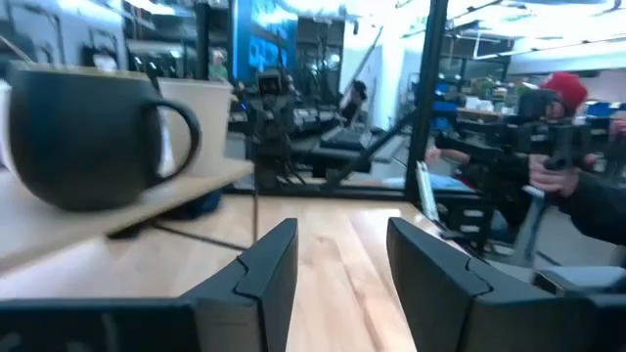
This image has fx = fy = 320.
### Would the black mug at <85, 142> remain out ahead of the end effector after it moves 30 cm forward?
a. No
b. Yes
a

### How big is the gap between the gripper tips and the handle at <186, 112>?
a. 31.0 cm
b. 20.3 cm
b

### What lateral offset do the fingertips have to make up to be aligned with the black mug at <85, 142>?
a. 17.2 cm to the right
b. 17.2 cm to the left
b

